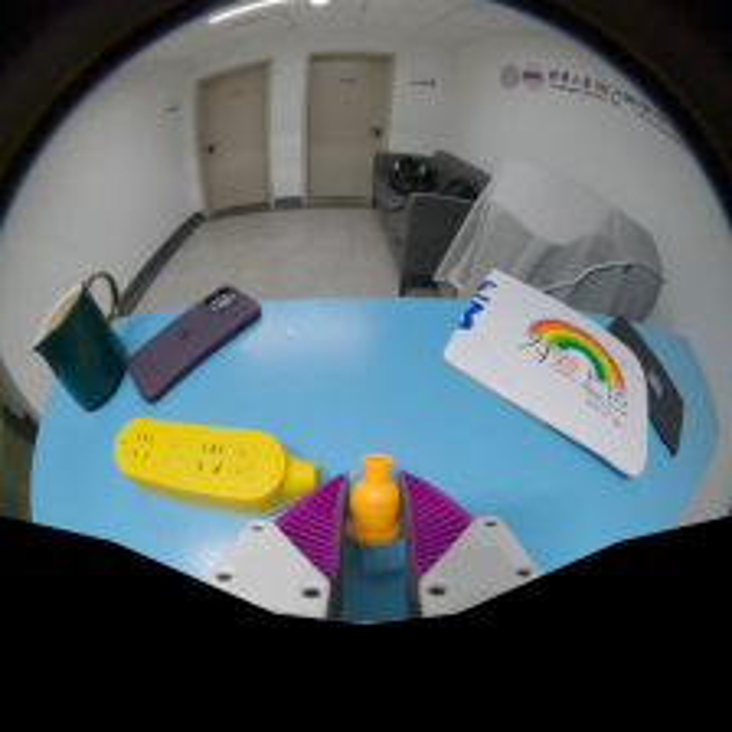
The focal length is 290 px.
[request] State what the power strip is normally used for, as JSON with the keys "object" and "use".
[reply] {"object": "power strip", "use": "supplying electricity to several plugged-in devices"}
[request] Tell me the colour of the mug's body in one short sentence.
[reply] The mug's body is dark green.
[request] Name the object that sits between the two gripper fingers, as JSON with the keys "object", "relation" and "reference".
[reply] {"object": "small orange bottle-shaped object", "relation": "between", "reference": "gripper fingers"}
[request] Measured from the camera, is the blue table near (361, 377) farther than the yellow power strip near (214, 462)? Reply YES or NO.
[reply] YES
